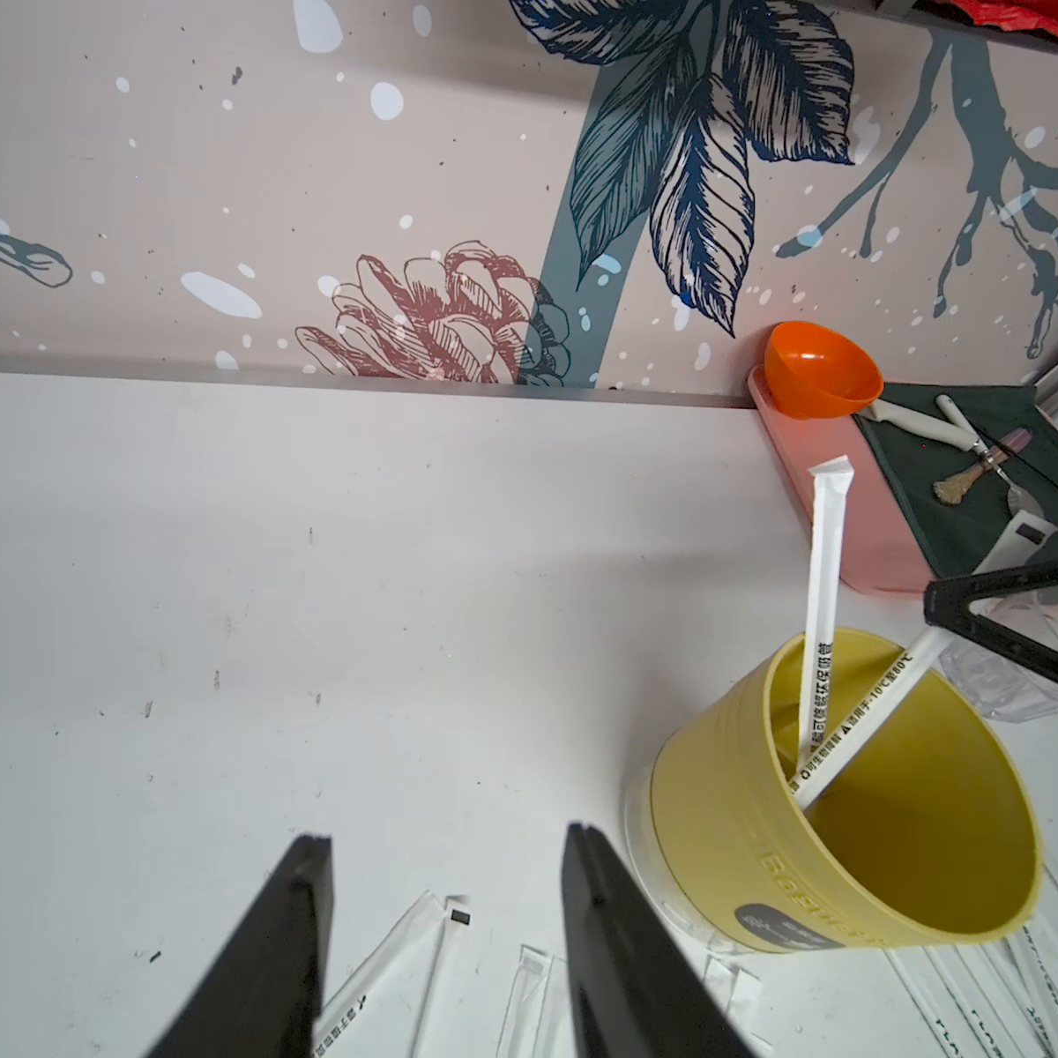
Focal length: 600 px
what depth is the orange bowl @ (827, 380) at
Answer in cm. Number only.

61.5

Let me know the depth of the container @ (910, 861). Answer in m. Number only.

0.278

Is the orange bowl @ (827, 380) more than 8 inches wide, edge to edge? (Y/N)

N

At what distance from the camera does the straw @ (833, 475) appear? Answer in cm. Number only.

23.3

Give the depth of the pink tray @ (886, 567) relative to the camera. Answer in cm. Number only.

52.4

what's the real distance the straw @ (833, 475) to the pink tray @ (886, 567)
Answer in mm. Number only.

378

